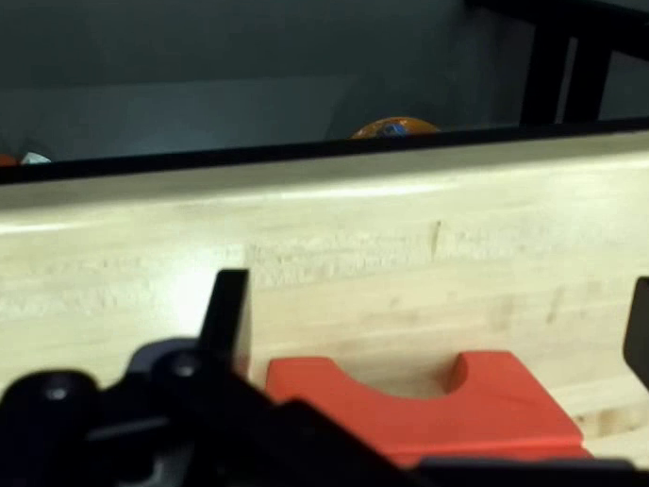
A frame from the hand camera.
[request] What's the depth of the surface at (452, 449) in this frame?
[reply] Around 0.330 m.
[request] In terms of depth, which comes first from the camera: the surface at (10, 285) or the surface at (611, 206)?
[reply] The surface at (10, 285).
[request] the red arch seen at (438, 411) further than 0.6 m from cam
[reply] No.
